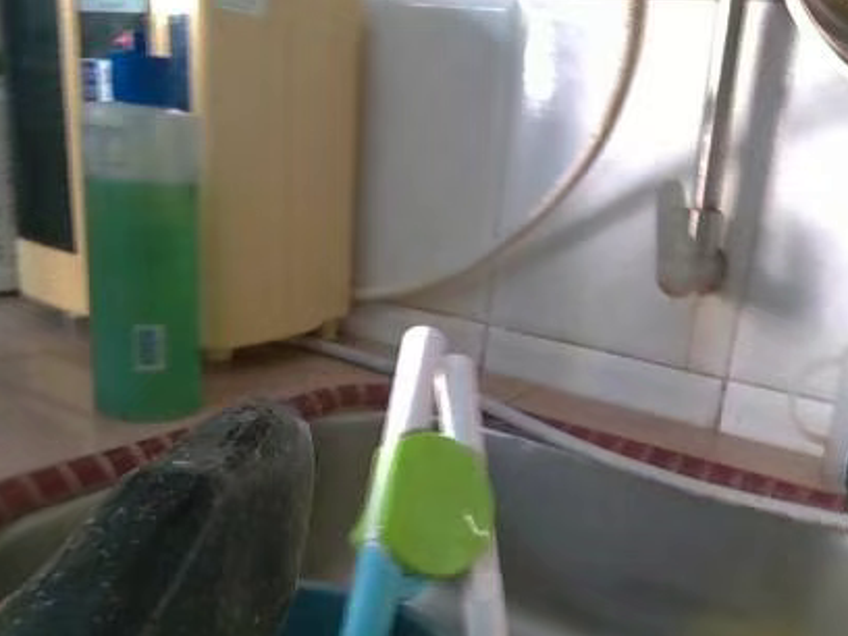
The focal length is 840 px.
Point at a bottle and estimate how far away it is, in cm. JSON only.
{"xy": [140, 148], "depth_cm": 43.2}
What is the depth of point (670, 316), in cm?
57.4
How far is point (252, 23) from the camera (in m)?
0.514
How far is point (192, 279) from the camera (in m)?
0.469
